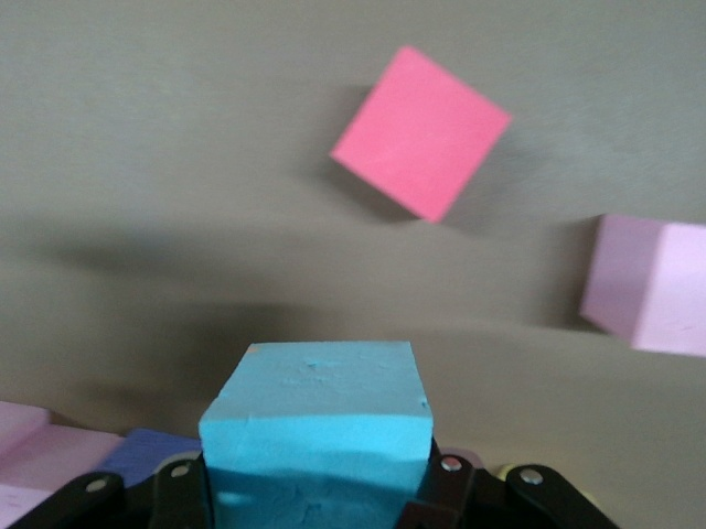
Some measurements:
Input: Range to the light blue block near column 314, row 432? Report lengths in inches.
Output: 4.3in
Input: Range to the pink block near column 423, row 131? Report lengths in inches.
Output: 7.7in
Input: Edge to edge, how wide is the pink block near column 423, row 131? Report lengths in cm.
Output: 6.0cm
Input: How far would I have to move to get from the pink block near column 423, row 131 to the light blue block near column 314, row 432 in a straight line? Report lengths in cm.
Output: 14.2cm
